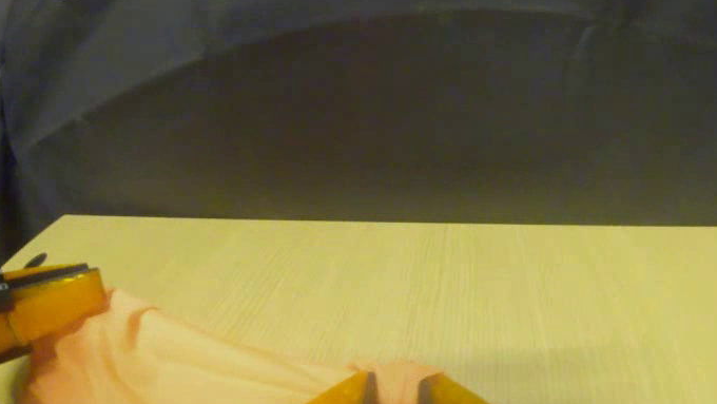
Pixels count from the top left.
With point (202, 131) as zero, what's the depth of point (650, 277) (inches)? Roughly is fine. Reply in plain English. About -6 inches.
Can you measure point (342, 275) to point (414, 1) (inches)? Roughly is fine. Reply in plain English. They're about 9 inches apart.
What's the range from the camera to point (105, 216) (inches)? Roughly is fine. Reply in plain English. The depth is 16 inches.
